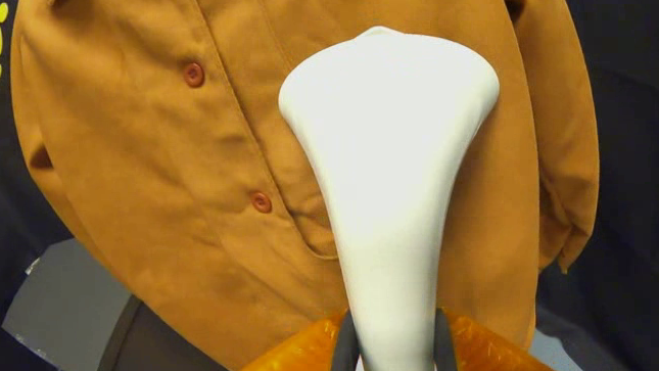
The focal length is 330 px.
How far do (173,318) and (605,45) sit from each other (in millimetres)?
728

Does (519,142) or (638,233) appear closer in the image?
(519,142)

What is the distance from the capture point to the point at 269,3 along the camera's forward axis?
160mm

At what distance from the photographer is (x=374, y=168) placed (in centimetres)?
12.7

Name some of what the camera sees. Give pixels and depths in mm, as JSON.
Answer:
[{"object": "brown button-up shirt", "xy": [216, 98], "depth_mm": 190}, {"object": "white garment steamer", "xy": [389, 139], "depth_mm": 128}]

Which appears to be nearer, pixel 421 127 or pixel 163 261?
pixel 421 127

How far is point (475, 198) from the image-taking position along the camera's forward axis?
19.4 cm

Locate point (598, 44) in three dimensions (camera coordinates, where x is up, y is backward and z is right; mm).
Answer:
(273, -372, 432)

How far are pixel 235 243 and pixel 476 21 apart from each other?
23.0 cm

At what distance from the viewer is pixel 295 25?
0.164m

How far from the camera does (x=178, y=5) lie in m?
0.162

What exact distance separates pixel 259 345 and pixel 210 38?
29.5 cm

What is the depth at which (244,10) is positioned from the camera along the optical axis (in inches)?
6.41

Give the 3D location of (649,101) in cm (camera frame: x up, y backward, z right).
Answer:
(14.7, -31.8, 47.8)

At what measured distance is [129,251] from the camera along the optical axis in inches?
9.94

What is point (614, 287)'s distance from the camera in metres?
0.505

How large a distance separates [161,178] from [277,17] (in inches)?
5.84

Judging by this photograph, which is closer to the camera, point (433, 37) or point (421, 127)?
point (421, 127)
